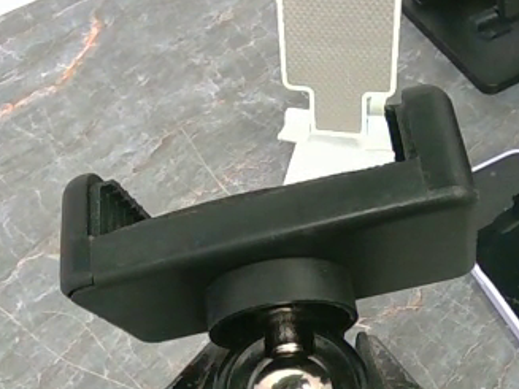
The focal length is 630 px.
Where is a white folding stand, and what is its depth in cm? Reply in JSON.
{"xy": [338, 11], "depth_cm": 32.1}
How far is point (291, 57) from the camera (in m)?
0.35
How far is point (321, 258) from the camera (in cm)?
10.5
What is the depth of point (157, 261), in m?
0.10
